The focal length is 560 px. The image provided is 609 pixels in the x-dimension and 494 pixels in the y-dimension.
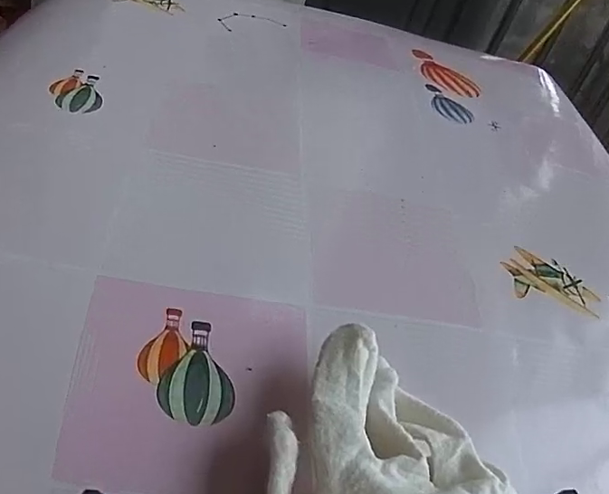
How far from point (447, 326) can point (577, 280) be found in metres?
0.123

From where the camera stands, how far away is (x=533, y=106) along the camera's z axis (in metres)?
0.535

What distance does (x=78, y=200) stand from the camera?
0.265 meters

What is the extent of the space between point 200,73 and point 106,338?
24.2 cm

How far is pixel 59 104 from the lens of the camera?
0.320 metres

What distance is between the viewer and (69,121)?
1.015 ft

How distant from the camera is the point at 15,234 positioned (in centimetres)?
23.8

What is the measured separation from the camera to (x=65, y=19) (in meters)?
0.414

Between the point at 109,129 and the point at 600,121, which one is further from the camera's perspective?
the point at 600,121

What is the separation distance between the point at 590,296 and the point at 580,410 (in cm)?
9.7

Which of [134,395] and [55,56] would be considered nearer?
[134,395]

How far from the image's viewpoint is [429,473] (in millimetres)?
184

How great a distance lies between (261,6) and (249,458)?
47.8 centimetres

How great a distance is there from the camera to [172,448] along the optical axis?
18.8 centimetres

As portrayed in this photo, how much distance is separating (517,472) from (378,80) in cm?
35.0

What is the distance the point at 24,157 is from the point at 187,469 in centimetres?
19.6

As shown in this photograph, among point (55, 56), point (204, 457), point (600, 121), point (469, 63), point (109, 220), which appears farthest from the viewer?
point (600, 121)

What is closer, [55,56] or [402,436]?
[402,436]

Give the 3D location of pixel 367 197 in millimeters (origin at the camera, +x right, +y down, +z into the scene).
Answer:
(37, -30, 330)

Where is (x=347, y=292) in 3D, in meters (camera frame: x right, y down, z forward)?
(0.021, 0.022, 0.268)

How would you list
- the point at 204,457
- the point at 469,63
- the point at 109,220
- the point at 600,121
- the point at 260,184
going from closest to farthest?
the point at 204,457, the point at 109,220, the point at 260,184, the point at 469,63, the point at 600,121

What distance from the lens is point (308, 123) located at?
37.6 cm

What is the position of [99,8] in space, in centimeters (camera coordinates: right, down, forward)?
(-17.9, -21.8, 44.0)
